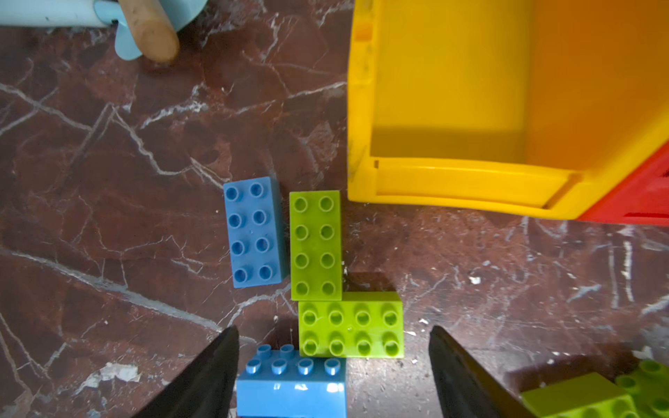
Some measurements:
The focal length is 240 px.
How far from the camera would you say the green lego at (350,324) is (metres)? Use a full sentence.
The range from the camera to the green lego at (350,324) is 0.143 metres.
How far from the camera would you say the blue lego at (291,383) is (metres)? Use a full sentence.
The range from the camera to the blue lego at (291,383) is 0.135 metres.
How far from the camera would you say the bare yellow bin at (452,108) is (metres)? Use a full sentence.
The range from the camera to the bare yellow bin at (452,108) is 0.158 metres.
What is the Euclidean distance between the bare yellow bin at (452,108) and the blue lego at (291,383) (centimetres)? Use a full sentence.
The straight-line distance between the bare yellow bin at (452,108) and the blue lego at (291,383) is 19.0 centimetres.
